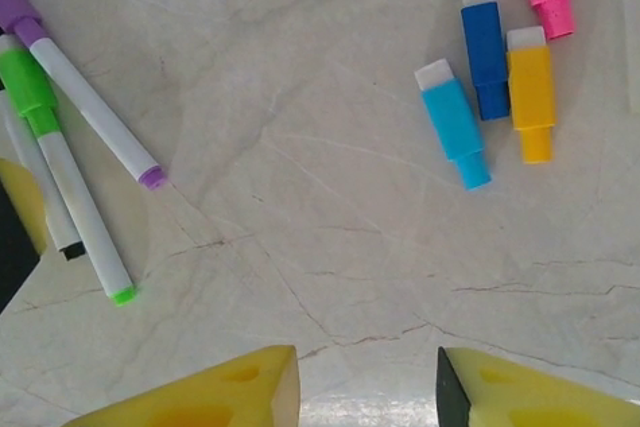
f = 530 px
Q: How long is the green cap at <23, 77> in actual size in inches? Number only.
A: 1.6
